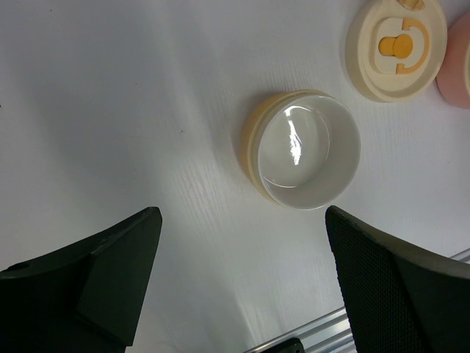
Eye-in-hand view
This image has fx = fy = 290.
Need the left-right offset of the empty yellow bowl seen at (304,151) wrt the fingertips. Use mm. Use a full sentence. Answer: Lining my fingers up with the empty yellow bowl seen at (304,151) takes a sideways move of 69 millimetres right.
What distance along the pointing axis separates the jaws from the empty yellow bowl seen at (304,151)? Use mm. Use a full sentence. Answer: Along the tool axis, the empty yellow bowl seen at (304,151) sits beyond the tool tip by 141 millimetres.
